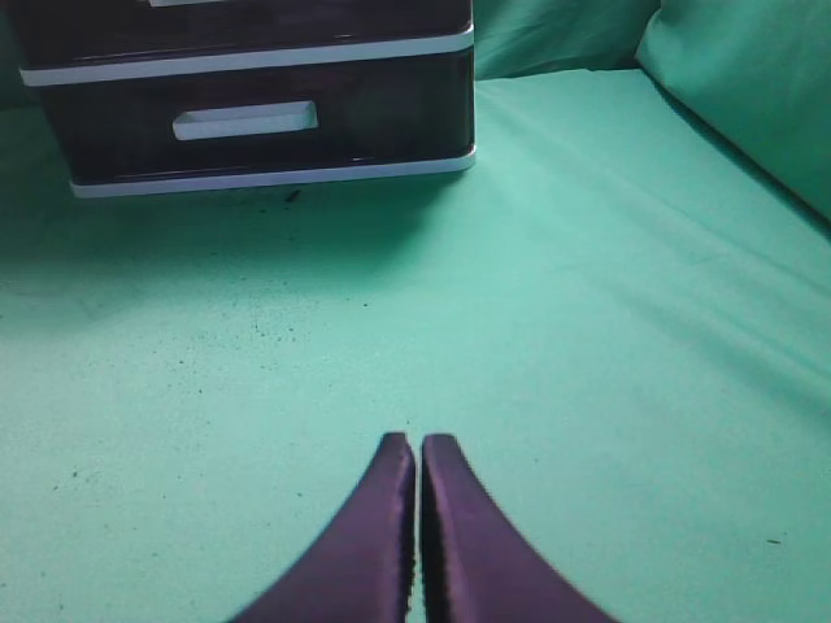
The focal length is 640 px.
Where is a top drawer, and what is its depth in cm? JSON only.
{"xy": [61, 33], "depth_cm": 44.4}
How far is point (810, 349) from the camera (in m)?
0.326
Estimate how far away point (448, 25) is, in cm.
42.3
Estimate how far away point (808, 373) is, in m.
0.315
